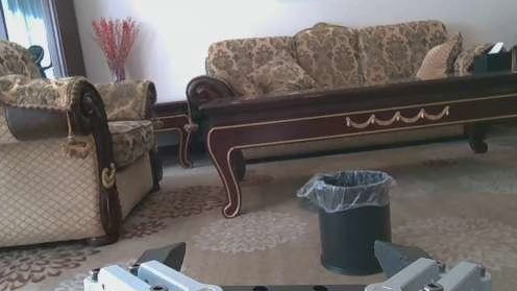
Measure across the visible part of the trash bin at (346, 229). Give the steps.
Actual span ≈ 33.2 cm
Edges: (346, 171), (346, 273)
Apparent span = 273 - 171 = 102 px
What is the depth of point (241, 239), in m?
1.556
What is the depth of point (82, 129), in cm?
149.9
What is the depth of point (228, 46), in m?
3.437
